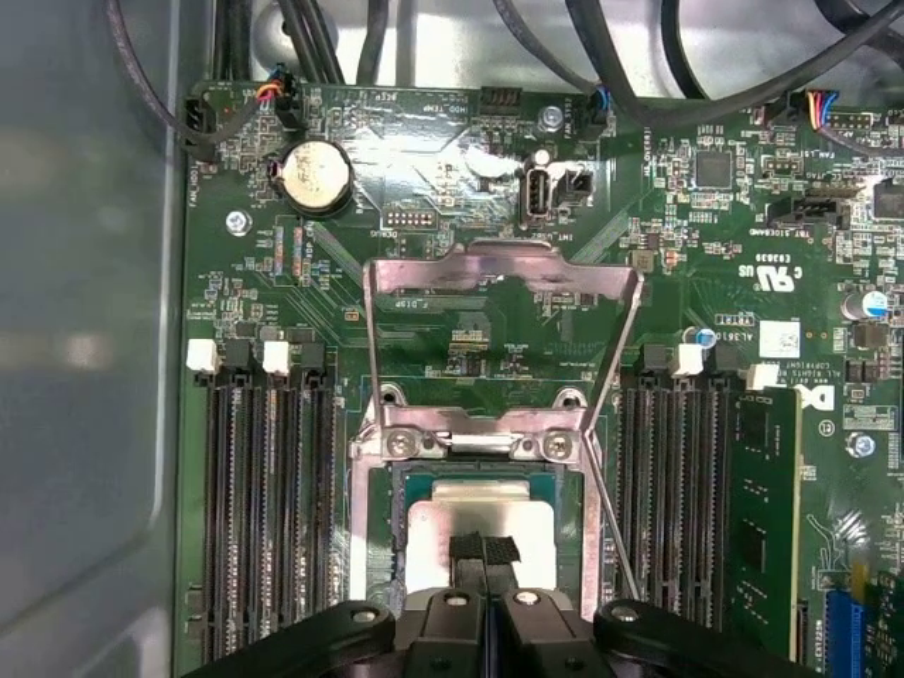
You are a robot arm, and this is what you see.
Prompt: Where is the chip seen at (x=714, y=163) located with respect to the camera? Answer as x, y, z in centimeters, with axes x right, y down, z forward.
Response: [8.3, -5.8, 17.5]

